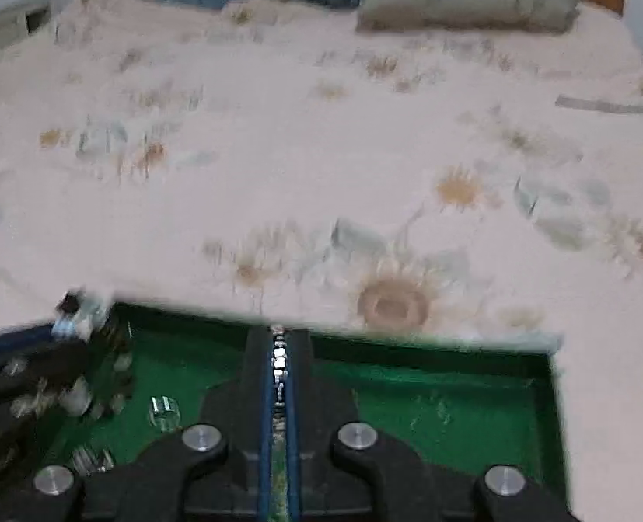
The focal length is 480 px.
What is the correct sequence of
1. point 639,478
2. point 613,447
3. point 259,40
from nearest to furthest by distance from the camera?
point 639,478
point 613,447
point 259,40

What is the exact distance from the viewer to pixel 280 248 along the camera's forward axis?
40.5 centimetres

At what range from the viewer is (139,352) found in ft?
1.037

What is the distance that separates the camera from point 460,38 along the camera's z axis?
3.064ft

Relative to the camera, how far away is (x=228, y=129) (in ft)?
1.969

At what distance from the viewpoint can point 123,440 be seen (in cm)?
26.0

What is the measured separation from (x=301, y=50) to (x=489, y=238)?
0.671 metres

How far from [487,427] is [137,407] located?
21.9 centimetres

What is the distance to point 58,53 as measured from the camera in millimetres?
1024

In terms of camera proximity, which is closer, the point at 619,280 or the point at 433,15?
the point at 619,280

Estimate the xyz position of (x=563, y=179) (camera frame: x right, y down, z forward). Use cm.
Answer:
(28.5, -8.8, 50.3)

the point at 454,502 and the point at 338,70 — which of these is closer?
the point at 454,502

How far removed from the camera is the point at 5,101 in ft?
2.483

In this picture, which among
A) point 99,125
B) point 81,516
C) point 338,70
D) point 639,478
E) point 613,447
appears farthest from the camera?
point 338,70

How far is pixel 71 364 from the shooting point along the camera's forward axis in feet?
0.546

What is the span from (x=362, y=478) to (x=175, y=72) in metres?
0.881

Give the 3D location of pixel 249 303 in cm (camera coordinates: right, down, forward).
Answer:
(-5.3, 3.2, 34.9)

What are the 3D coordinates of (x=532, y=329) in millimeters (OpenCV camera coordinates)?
(156, 53, 327)

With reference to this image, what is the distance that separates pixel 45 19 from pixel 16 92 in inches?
52.67

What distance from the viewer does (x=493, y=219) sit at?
0.440 meters

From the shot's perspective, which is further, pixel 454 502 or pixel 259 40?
pixel 259 40

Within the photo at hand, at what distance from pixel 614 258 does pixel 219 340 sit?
358 millimetres

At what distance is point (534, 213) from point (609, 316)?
0.148 meters
